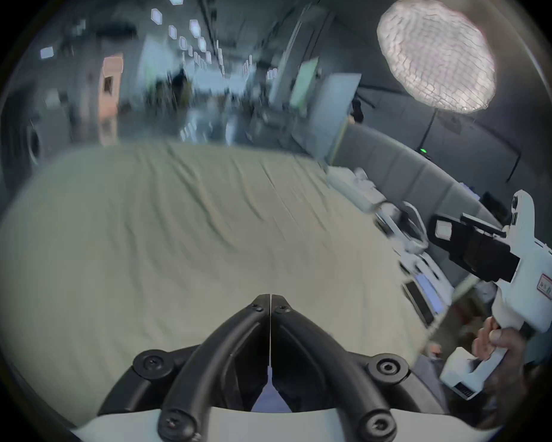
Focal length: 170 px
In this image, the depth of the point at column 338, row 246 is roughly nineteen inches.
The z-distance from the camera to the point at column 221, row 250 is fourteen inches.
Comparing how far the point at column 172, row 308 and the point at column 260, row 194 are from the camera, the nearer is the point at column 172, row 308.
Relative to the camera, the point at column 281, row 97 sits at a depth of one hundred eighty-eight inches.
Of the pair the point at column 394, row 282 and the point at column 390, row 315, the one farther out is the point at column 394, row 282.
